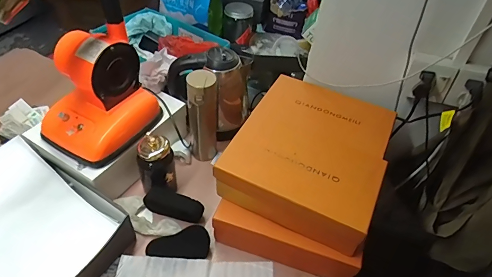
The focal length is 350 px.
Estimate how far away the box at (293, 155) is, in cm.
73.8
